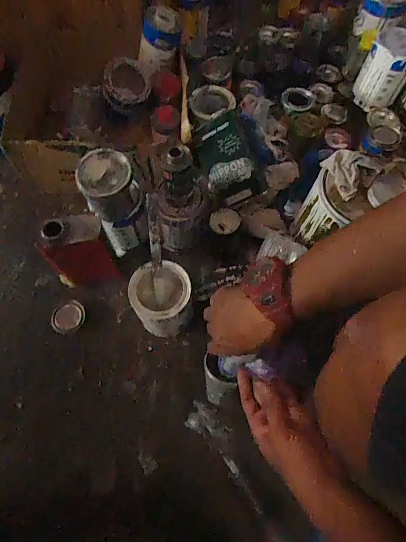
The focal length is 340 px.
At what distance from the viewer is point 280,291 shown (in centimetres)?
33.7

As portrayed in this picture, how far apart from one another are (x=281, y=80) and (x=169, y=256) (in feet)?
1.987

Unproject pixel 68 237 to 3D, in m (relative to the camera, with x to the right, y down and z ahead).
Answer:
(-0.215, -0.054, 0.541)

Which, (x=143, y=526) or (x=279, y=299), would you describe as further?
(x=143, y=526)

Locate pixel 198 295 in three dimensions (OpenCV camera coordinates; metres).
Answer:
(-0.009, 0.052, 0.715)

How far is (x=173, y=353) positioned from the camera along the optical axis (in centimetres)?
65.9

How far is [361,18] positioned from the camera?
0.839 m

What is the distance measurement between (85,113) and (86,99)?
3.0 centimetres

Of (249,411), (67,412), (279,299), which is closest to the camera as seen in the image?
(279,299)

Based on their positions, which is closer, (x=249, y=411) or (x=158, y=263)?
(x=249, y=411)

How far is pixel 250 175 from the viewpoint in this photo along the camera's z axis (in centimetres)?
69.6

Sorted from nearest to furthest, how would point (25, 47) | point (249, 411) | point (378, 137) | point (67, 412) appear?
1. point (249, 411)
2. point (67, 412)
3. point (378, 137)
4. point (25, 47)

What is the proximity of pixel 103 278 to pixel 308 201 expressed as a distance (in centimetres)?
43.3

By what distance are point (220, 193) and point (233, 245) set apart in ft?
0.370

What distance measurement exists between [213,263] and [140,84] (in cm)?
47.6

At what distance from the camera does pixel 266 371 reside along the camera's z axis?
47.1 cm

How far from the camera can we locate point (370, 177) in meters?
0.550

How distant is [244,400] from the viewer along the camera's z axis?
1.489ft

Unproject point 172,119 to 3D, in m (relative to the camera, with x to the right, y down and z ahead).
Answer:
(-0.074, -0.361, 0.804)

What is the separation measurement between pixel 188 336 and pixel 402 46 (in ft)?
2.535

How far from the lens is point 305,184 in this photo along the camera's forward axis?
76.4 centimetres

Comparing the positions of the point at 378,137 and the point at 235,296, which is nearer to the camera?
the point at 235,296

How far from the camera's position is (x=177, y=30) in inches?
28.82
